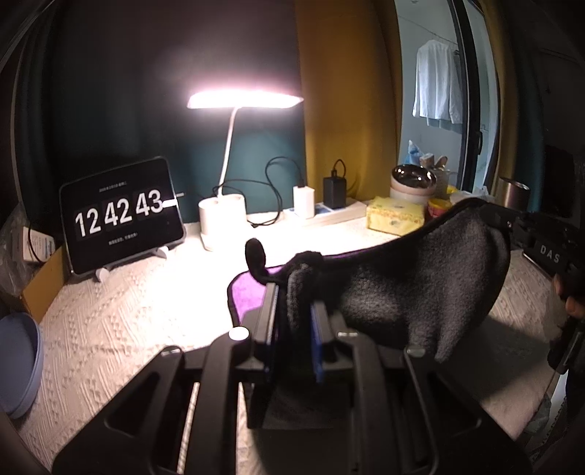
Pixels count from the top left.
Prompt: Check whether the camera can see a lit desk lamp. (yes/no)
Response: Yes

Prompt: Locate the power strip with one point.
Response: x=329, y=212

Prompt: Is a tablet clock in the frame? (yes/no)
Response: Yes

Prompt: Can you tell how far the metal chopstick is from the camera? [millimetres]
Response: Not in view

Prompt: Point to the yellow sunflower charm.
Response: No yellow sunflower charm visible

